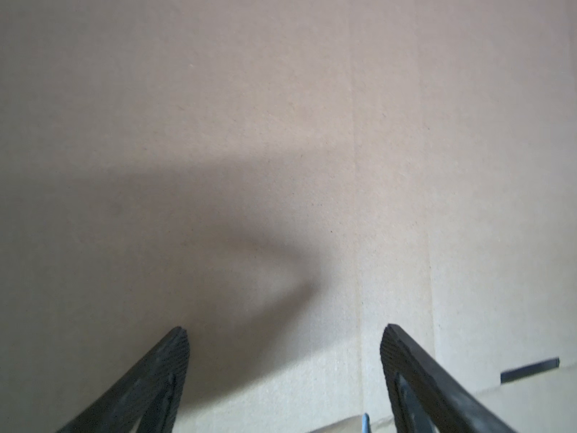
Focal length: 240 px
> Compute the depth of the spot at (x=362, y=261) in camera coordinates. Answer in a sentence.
From the lens, the spot at (x=362, y=261) is about 5.2 in away.
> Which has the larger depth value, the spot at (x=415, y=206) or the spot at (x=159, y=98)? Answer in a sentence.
Between the spot at (x=159, y=98) and the spot at (x=415, y=206), the one that lies farther from the camera is the spot at (x=415, y=206).
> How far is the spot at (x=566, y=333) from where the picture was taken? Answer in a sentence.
From the viewpoint of this photo, the spot at (x=566, y=333) is 8.0 in away.
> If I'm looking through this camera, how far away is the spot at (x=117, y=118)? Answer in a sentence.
Measured from the camera, the spot at (x=117, y=118) is 3.7 in away.
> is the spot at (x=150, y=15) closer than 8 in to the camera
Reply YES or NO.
YES
